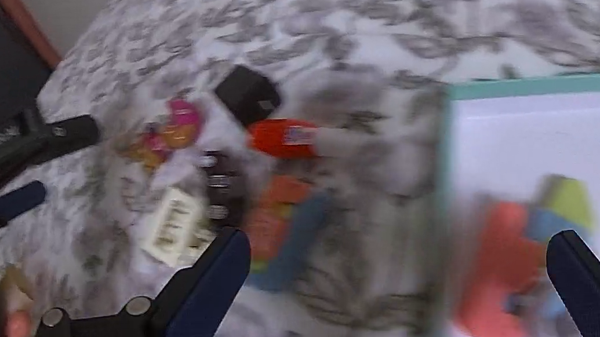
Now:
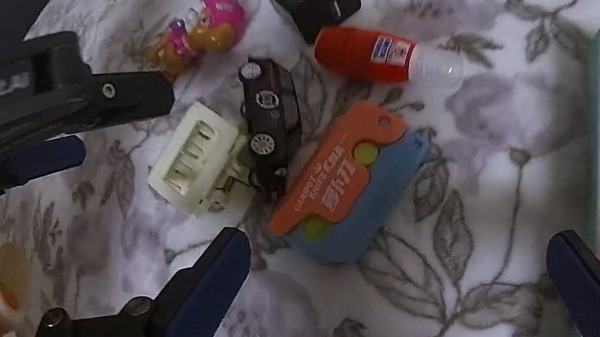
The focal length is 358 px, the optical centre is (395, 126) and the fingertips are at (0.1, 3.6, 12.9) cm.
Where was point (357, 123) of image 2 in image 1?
[278, 190]
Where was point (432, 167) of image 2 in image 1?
[338, 216]
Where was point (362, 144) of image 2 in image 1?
[283, 205]
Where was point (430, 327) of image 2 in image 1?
[345, 332]
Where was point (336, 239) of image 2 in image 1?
[272, 274]
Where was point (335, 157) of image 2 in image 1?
[265, 217]
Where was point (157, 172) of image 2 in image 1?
[148, 241]
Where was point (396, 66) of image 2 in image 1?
[305, 146]
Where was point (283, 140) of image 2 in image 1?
[235, 209]
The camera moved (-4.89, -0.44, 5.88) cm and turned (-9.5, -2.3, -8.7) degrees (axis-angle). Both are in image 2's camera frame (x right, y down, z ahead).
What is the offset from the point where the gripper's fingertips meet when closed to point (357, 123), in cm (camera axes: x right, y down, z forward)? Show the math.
In image 1: (278, 190)
Lens distortion: too large to triangulate
Estimated depth ≈ 15.3 cm
Right of the camera = (x - centre x) * depth / focal length = (357 - 395) * 15.3 / 358 = -1.6 cm
Down from the camera = (y - centre y) * depth / focal length = (123 - 126) * 15.3 / 358 = -0.1 cm
Offset = (right, down, depth) - fingertips = (-1.6, -0.1, 15.3) - (0.1, 3.6, 12.9) = (-1.7, -3.7, 2.4) cm
Would the fingertips close on that exact spot? no
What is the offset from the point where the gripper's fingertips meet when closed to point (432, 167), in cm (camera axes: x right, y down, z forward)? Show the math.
In image 1: (338, 216)
Lens distortion: small
Corrected for the turn = (338, 216) rotated by (9.5, 2.3, 8.7) degrees = (346, 147)
Parallax in x = 346 - 432 = -86 px
Pixels from centre = 346 - 395 = -49 px
Depth = (focal length * move right - pixels from centre * move ahead) / parallax = (358 * (-4.89) - (-49) * 5.88) / (-86) = (-1750.62 - (-288.12)) / (-86) = -1462.5 / (-86) = 17.0 cm
Right of the camera = (x - centre x) * depth / focal length = (432 - 395) * 17.0 / 358 = 1.8 cm
Down from the camera = (y - centre y) * depth / focal length = (167 - 126) * 17.0 / 358 = 1.9 cm
Offset = (right, down, depth) - fingertips = (1.8, 1.9, 17.0) - (0.1, 3.6, 12.9) = (1.7, -1.7, 4.1) cm
Would the fingertips close on that exact spot? no
